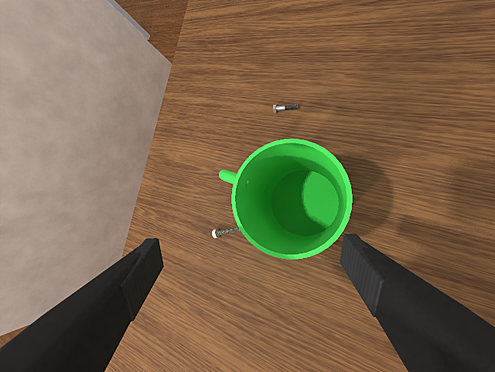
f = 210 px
Operator: How much distance separates the camera from the bolt at (285,108)?
Robot: ~259 mm.
Operator: For the fingertips, which is closer: pixel (348,359) or the bolt at (218,232)?
Robot: The bolt at (218,232).
Operator: sideways offset the bolt at (285,108) vs gripper
Robot: Right: 45 mm.
